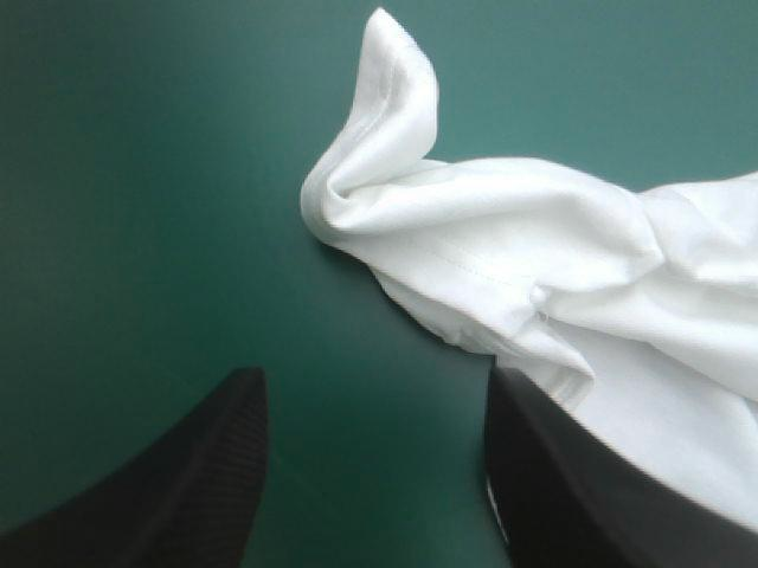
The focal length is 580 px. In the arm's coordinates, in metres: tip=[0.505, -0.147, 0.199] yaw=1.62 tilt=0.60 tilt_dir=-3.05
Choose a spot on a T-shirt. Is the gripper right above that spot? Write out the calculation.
T-shirt: pixel (499, 236)
Spot straight below the gripper: (388, 401)
Error right in the picture ≈ 0.042 m
Error up in the picture ≈ 0.057 m
Picture right, in the arm's axes = (cos(yaw), sin(yaw)) = (cos(1.62), sin(1.62)) = (-0.049, 0.999)
Picture up, in the arm's axes = (-sin(yaw), cos(yaw)) = (-0.999, -0.049)
Move = error right × picture right + error up × picture up = 0.042 × (-0.049, 0.999) + 0.057 × (-0.999, -0.049) = (-0.059, 0.039) m
Target = tip + move = (0.505, -0.147) + (-0.059, 0.039) = (0.446, -0.108) m
Length of the move = √((-0.059)² + 0.039²) = 0.071 m
Lined up (within 0.02 m)? 0.071 ≥ 0.02, so no
